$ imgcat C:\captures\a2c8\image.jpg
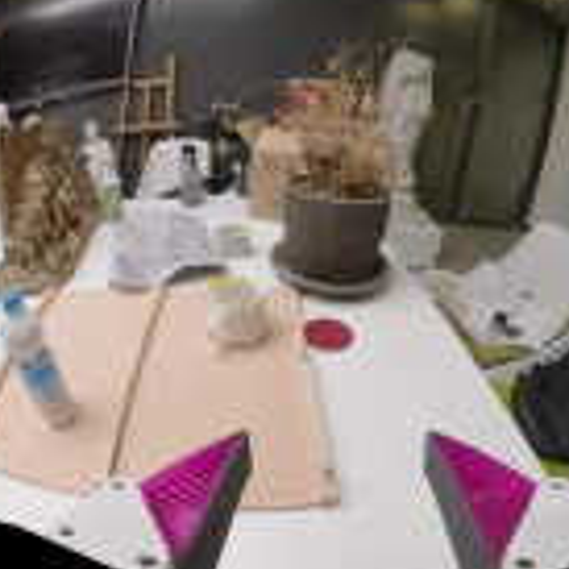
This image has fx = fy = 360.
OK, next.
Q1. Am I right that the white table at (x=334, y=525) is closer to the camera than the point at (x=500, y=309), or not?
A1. Yes

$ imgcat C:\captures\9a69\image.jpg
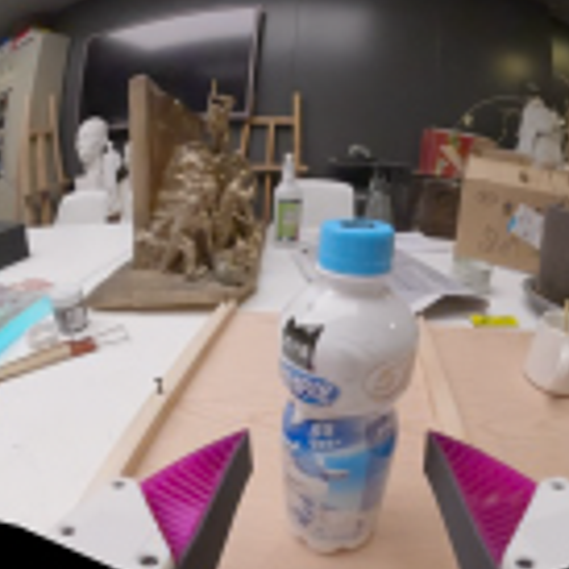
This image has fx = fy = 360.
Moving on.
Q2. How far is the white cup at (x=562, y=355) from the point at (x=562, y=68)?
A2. Estimated: 3278 millimetres.

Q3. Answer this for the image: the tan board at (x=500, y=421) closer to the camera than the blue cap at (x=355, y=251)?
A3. No

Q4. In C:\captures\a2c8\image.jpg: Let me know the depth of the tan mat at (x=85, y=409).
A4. About 454 millimetres from the camera.

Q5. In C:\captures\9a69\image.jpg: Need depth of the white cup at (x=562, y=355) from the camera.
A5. The camera is 294 millimetres from the white cup at (x=562, y=355).

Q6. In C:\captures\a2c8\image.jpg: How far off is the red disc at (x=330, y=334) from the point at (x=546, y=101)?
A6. About 3989 millimetres apart.

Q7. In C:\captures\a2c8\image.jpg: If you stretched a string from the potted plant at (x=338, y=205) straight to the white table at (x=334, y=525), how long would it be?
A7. Somewhere around 521 millimetres.

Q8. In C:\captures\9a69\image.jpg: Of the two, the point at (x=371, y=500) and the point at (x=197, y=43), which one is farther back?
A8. The point at (x=197, y=43) is the more distant one.

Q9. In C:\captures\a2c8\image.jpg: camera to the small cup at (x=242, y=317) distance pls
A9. The camera is 561 millimetres from the small cup at (x=242, y=317).

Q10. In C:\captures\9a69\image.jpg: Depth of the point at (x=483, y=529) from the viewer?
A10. Roughly 72 millimetres.

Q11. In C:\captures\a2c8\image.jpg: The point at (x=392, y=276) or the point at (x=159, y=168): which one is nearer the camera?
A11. The point at (x=392, y=276) is closer to the camera.

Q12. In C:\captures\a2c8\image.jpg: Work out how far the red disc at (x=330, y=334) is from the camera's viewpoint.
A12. 636 millimetres or so.

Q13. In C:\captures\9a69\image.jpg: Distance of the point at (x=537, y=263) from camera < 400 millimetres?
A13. No

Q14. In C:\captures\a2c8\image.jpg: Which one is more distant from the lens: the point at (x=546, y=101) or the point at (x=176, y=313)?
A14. I'd go with the point at (x=546, y=101).

